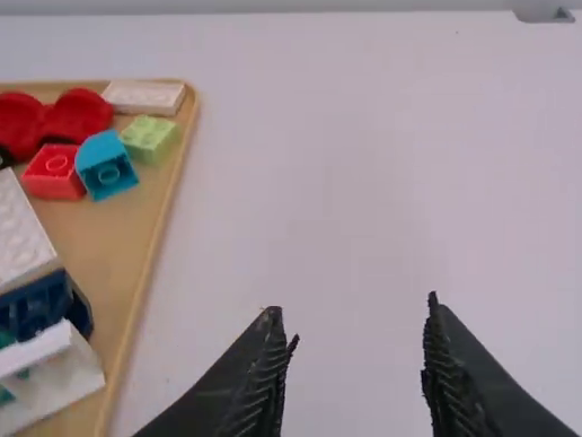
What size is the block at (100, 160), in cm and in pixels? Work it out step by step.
True size ≈ 4.1 cm
Endpoints: (90, 138), (117, 193)
Size in pixels = √((117 − 90)² + (193 − 138)²) = 61 px
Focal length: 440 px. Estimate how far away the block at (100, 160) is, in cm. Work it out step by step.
Depth = focal length × true size / size in pixels = 440 × 4.1 / 61 = 29.6 cm
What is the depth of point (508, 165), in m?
0.332
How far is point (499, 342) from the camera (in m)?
0.237
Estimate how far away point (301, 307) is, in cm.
25.1
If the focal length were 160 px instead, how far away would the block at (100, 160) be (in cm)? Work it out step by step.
Depth = focal length × true size / size in pixels = 160 × 4.1 / 61 = 10.8 cm
